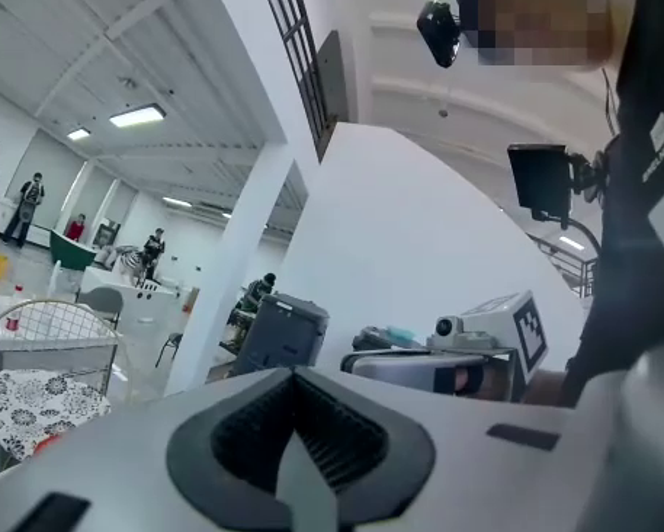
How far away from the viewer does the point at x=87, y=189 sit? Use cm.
281.1 cm
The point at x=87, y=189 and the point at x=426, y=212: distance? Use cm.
651.6 cm
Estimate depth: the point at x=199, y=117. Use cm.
185.1 cm
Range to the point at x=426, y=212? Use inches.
99.8 in
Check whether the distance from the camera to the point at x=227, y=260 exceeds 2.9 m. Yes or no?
No
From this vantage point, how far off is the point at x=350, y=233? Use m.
2.544 m
